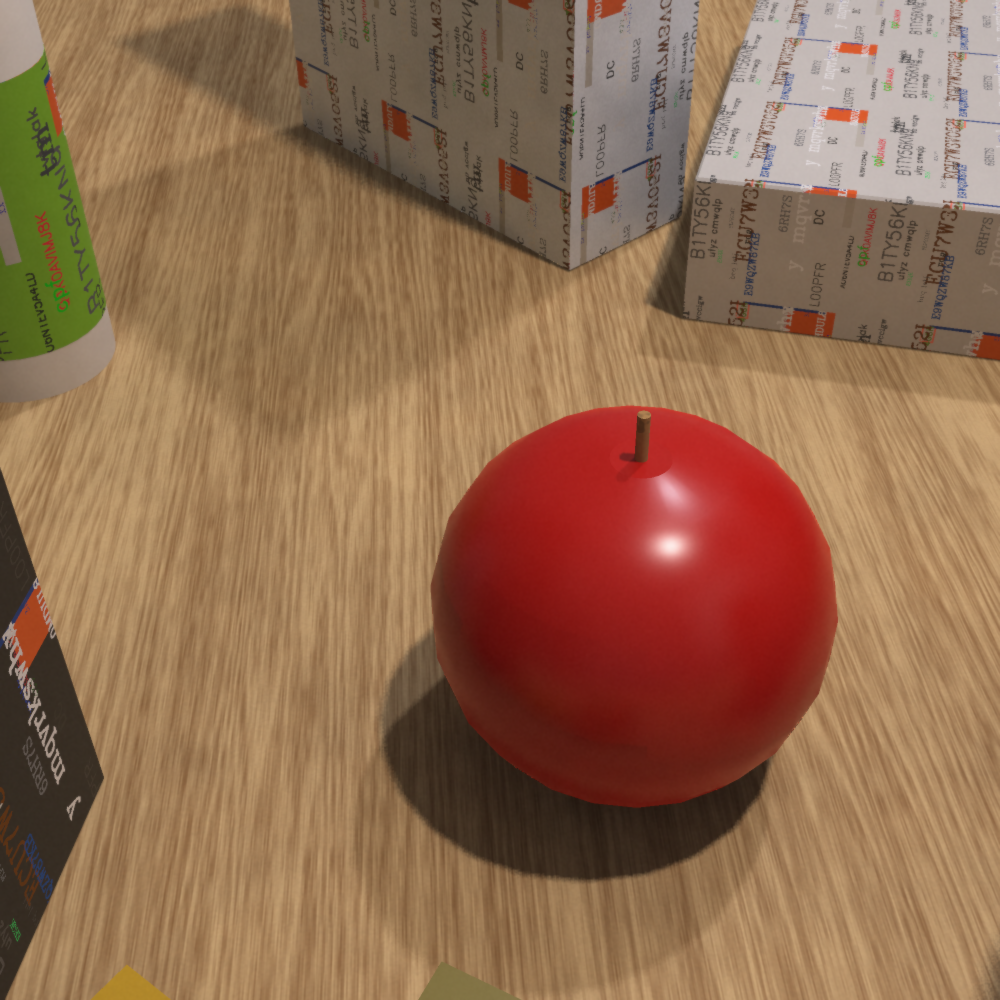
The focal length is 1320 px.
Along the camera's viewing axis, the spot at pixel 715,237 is 15.8 in out.
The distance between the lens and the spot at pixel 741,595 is 9.2 in.
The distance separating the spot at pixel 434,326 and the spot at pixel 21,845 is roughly 8.7 in.
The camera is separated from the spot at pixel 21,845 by 9.8 in.
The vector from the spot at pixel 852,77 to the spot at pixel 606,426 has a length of 9.7 in.
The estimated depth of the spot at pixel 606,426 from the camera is 10.1 in.
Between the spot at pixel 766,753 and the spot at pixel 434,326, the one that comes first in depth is the spot at pixel 766,753.
